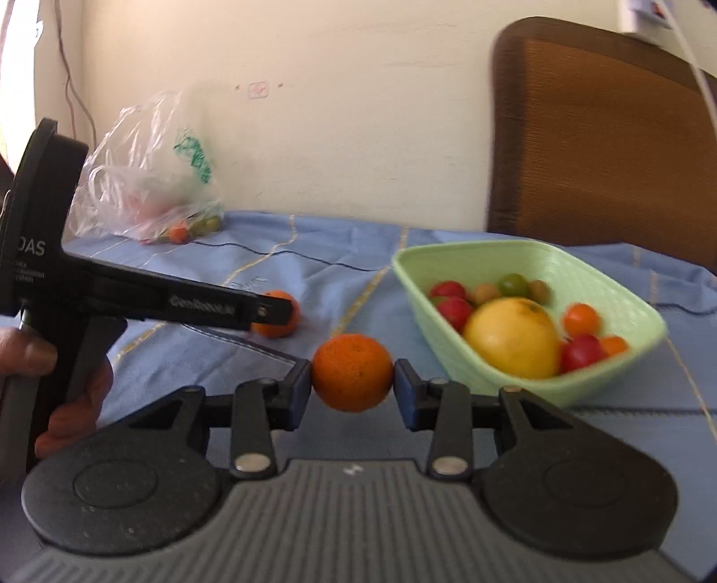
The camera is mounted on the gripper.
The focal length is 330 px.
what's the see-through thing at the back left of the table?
a plastic bag
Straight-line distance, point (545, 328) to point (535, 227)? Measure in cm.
24.1
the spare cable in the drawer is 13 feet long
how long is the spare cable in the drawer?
13 feet
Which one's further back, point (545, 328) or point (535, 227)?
point (535, 227)
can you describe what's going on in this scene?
a gripper is holding a small round orange fruit over a table with a blue cloth. to the right there's a light green bowl of mixed fruit, and on the left a hand holds the handle of another black tool that's reaching toward another orange fruit. a clear plastic bag and a brown chair are in the background by a pale wall.
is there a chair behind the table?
yes, a brown one
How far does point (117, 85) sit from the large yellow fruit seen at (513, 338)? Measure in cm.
82.2
